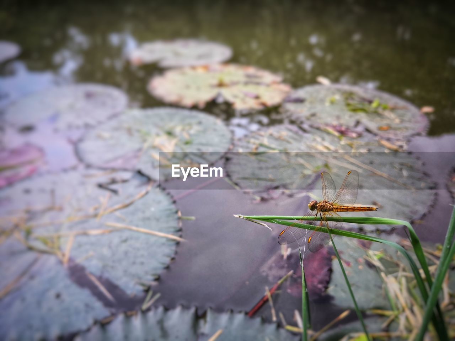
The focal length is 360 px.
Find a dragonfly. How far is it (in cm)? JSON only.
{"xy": [326, 211], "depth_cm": 20.6}
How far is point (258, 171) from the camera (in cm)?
29.4
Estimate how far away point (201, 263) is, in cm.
23.8
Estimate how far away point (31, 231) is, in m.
0.275
